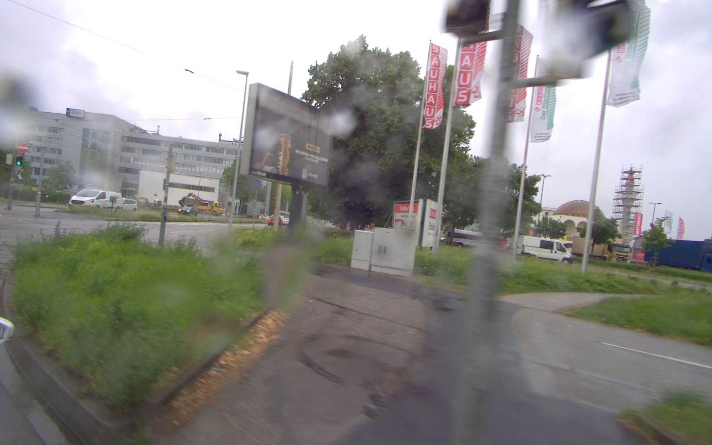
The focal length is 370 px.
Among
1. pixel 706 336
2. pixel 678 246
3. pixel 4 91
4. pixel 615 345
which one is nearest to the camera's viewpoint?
pixel 615 345

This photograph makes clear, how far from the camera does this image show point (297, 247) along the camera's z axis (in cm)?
1336

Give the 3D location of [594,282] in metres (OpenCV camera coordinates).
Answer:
(8.11, 1.65, 12.52)

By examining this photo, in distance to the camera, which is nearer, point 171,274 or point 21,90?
point 171,274

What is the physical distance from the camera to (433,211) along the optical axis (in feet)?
53.8

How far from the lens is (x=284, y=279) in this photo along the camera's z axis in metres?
5.96

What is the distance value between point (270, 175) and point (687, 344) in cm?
1098

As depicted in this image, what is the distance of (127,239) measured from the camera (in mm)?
9696

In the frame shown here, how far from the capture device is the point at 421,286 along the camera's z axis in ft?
31.1

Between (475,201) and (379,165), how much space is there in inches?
388

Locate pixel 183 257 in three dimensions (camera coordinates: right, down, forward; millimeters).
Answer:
(-3343, 472, 7035)

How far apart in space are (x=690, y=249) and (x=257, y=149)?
42.6 meters

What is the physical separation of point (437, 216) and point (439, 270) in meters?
3.41

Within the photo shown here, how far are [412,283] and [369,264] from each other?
1754mm

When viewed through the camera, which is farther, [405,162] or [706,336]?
[405,162]

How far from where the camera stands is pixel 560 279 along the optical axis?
11914 mm

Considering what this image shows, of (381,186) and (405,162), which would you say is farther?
(405,162)

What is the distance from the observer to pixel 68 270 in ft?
16.9

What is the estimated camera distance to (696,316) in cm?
800

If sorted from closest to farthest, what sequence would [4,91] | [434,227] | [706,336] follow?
1. [706,336]
2. [434,227]
3. [4,91]

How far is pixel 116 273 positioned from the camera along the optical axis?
593cm

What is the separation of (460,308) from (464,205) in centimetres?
2737

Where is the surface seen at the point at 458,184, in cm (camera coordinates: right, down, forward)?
(925, -421, 3362)
